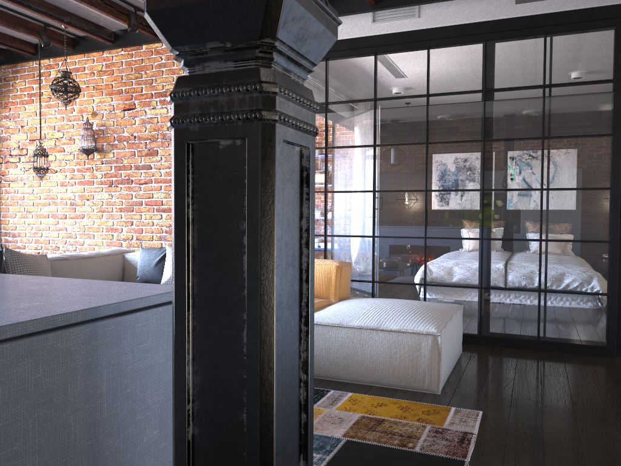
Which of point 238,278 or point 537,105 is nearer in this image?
point 238,278

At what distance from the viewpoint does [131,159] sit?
16.9ft

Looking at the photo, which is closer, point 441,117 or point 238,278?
point 238,278

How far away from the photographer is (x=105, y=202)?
5.28m

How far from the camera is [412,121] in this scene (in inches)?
169

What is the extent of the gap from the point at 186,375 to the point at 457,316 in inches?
124

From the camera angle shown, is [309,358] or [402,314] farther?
[402,314]

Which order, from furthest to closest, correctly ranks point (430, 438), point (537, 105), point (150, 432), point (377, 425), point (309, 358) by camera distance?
point (537, 105) → point (377, 425) → point (430, 438) → point (150, 432) → point (309, 358)

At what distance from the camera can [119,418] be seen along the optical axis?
2.87 feet

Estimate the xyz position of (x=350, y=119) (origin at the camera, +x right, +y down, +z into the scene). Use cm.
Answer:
(34, -97, 449)

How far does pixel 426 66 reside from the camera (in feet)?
13.9

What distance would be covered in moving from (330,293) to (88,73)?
3.36 m

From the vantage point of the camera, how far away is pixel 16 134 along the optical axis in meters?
5.73

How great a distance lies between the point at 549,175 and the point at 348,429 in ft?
8.30

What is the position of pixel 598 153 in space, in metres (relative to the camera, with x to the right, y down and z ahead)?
(2.03, -0.59, 3.80)

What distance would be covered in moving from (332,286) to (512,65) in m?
2.12

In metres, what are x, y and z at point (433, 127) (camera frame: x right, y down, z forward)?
(0.97, -0.86, 4.23)

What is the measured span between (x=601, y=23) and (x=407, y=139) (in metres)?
1.55

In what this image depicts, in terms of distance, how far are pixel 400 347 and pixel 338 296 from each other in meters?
1.04

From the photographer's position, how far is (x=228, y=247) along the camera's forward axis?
667mm

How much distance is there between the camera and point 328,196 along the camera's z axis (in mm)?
4590

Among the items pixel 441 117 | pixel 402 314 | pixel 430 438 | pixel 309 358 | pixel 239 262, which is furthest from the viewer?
pixel 441 117

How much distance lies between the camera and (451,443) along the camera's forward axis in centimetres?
231
